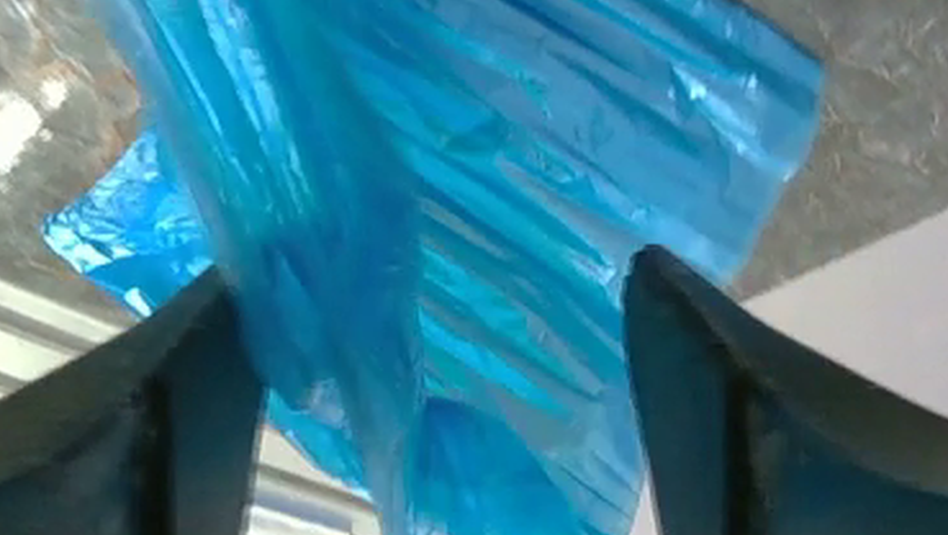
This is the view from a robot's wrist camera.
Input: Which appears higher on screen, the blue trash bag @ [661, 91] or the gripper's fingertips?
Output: the blue trash bag @ [661, 91]
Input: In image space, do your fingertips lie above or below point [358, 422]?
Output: above
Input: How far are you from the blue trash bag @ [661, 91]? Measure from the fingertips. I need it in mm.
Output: ~60 millimeters
